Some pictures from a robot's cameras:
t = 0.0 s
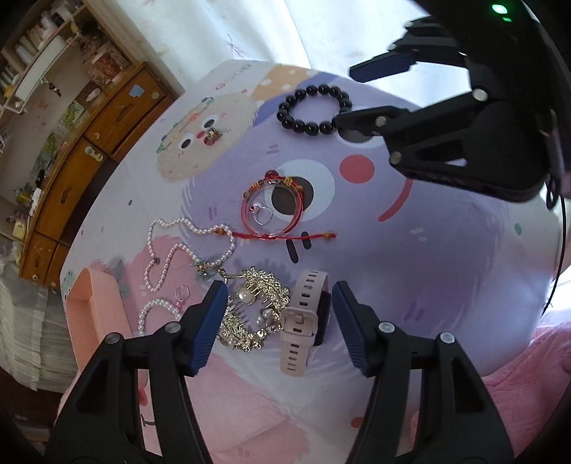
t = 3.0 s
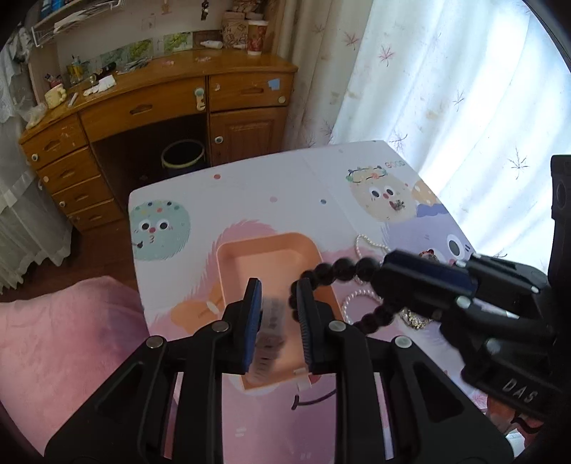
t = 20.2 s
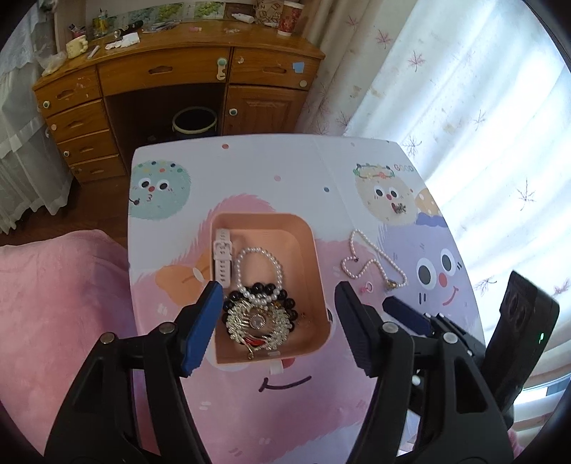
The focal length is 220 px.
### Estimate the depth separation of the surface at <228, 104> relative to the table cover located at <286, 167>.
39.2 cm

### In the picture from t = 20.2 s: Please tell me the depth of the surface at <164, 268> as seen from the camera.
26.0 cm

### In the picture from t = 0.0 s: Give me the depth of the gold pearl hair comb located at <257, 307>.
17.9 cm

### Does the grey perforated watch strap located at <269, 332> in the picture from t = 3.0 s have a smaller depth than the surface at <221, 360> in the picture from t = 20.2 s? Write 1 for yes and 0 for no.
0

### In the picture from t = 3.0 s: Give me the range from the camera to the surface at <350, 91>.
53.0 cm

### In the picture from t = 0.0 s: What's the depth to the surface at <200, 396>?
15.9 cm

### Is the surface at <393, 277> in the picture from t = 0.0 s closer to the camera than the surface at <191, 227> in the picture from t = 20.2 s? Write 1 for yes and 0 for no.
1

